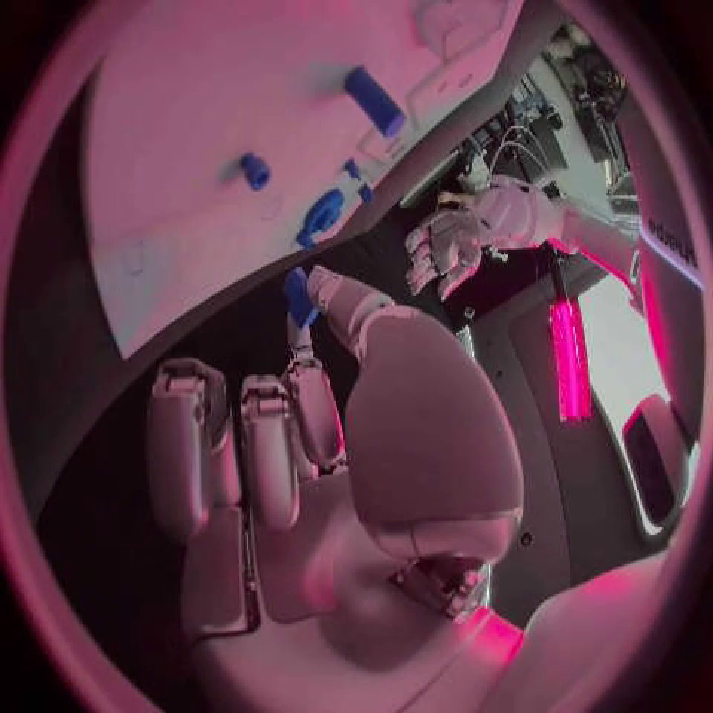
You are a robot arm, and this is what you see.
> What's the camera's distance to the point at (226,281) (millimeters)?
Maybe 186 millimeters.
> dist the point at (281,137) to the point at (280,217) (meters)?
roughly 0.094 meters
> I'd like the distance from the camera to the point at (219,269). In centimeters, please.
Roughly 15.6 centimeters from the viewpoint.
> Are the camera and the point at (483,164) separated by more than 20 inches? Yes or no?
yes
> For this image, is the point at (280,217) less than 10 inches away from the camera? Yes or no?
yes
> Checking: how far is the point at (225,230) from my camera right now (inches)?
I'd say 4.6 inches.
